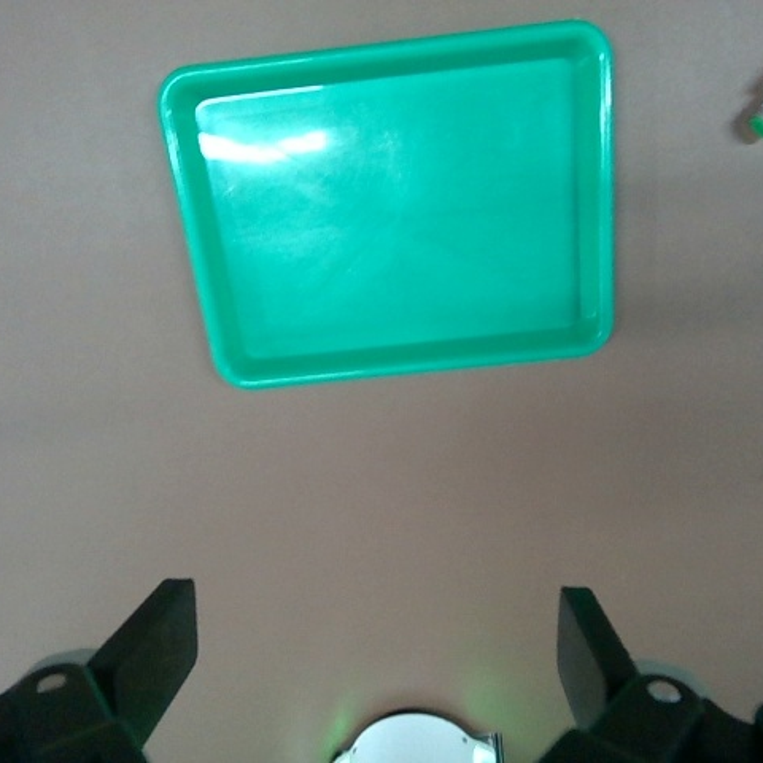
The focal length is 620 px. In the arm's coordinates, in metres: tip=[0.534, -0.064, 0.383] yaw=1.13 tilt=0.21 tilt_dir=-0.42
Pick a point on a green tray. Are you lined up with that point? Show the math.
Green tray: at (398, 223)
Spot straight below the gripper: (402, 330)
Error right in the image ~ -0.001 m
Error up in the image ~ 0.091 m
Image right, in the arm's axes = (cos(yaw), sin(yaw)) = (cos(1.13), sin(1.13)) = (0.427, 0.904)
Image up, in the arm's axes = (-sin(yaw), cos(yaw)) = (-0.904, 0.427)
Move = error right * image right + error up * image up = -0.001 * (0.427, 0.904) + 0.091 * (-0.904, 0.427) = (-0.083, 0.038) m
Target = tip + move = (0.534, -0.064) + (-0.083, 0.038) = (0.451, -0.026) m
Length of the move = sqrt((-0.083)**2 + 0.038**2) = 0.091 m
Lined up (within 0.02 m)? 0.091 >= 0.02, so no
